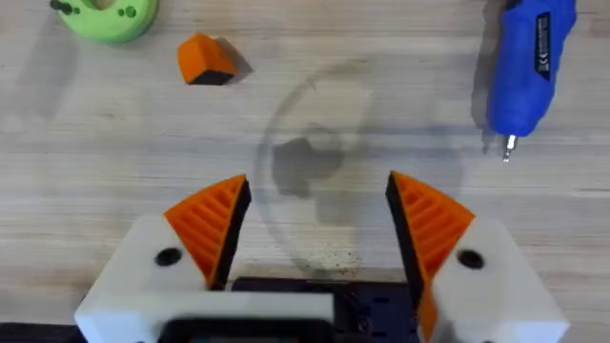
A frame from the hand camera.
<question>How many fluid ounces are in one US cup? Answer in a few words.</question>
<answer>8 fluid ounces</answer>
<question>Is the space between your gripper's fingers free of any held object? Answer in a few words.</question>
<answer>Yes, nothing is held</answer>
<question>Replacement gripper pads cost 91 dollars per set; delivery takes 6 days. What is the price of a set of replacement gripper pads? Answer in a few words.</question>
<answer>91 dollars</answer>
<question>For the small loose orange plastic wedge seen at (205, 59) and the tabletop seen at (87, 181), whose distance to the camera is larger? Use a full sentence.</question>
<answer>Of the small loose orange plastic wedge seen at (205, 59) and the tabletop seen at (87, 181), the one sitting further away is the tabletop.</answer>
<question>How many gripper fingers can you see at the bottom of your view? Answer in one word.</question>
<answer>Two</answer>
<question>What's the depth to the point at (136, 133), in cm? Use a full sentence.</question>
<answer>Looking through the camera, the point at (136, 133) is about 34.5 centimeters away.</answer>
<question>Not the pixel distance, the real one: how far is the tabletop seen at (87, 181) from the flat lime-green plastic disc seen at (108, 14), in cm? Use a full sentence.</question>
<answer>The direct distance between the tabletop seen at (87, 181) and the flat lime-green plastic disc seen at (108, 14) works out to 16.6 centimeters.</answer>
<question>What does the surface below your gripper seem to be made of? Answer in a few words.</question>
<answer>Wood, or a wood-look laminate</answer>
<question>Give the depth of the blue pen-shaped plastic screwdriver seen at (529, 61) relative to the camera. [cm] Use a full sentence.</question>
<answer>The blue pen-shaped plastic screwdriver seen at (529, 61) appears at a camera distance of 27.6 centimeters.</answer>
